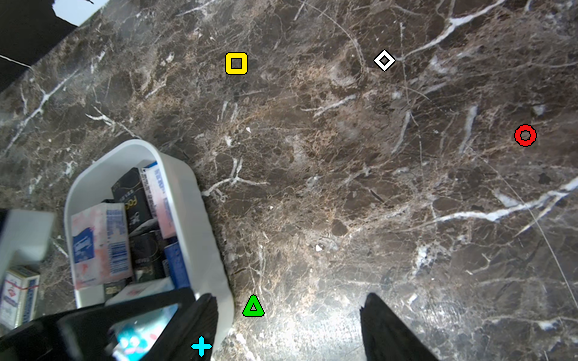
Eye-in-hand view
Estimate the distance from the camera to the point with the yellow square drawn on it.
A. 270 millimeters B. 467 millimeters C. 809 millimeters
A. 270 millimeters
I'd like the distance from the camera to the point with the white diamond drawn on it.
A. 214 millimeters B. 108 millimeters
A. 214 millimeters
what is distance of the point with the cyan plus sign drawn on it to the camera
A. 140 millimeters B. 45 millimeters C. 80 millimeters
C. 80 millimeters
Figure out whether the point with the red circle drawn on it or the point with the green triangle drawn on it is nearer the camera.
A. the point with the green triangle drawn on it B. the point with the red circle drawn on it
B. the point with the red circle drawn on it
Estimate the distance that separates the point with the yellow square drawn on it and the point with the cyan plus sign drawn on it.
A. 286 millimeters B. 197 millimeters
A. 286 millimeters
